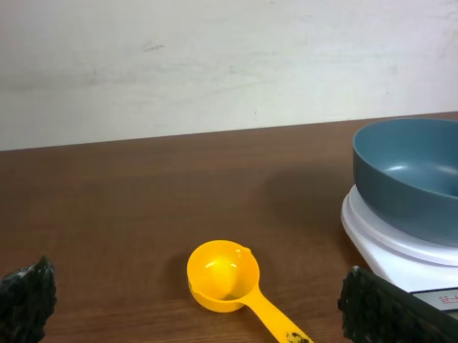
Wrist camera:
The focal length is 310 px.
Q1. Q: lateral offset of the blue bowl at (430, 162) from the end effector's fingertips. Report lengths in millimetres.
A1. right: 267 mm

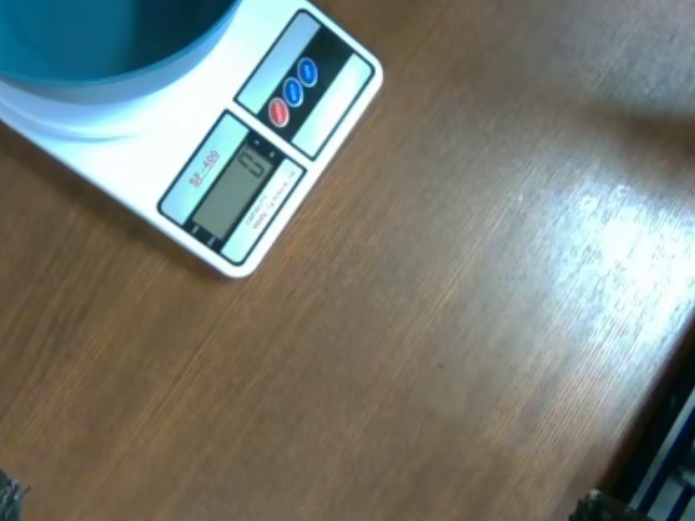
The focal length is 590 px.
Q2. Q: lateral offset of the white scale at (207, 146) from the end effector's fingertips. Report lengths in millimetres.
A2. left: 52 mm

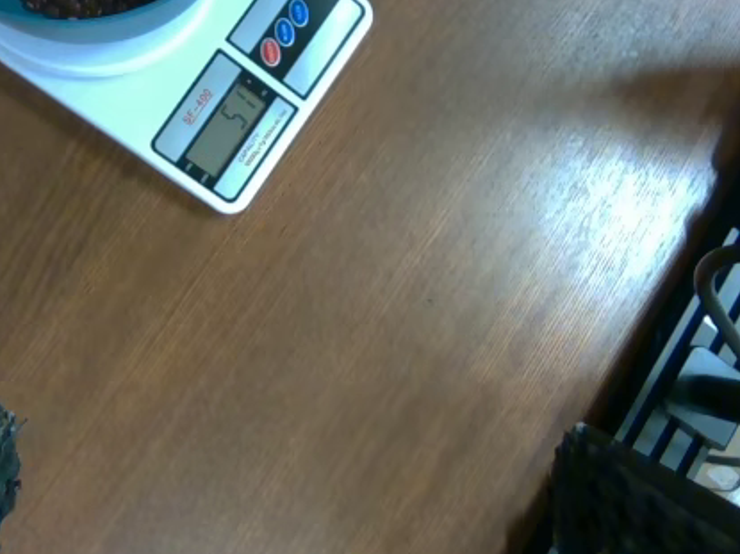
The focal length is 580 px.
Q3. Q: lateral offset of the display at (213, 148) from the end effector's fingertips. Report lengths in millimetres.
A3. left: 45 mm

